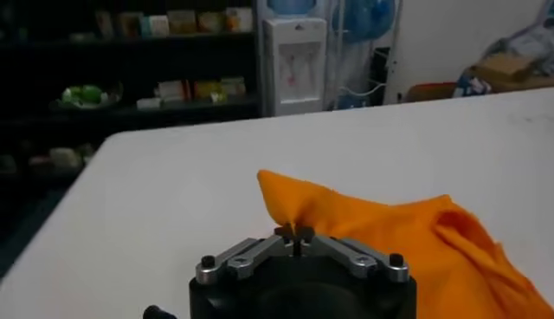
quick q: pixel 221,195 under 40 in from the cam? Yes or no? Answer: Yes
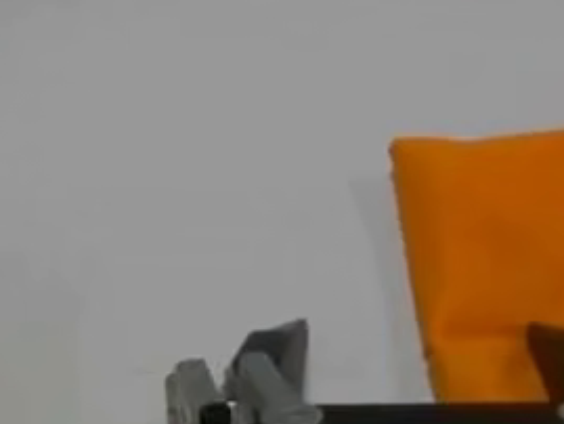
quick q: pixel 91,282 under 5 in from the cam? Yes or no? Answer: No
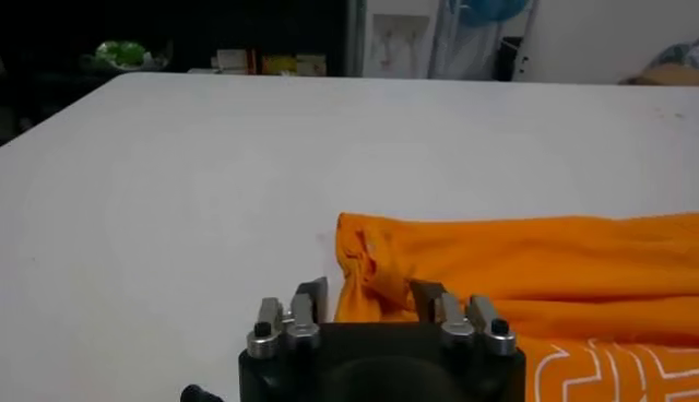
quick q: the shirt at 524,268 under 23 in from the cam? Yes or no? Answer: Yes
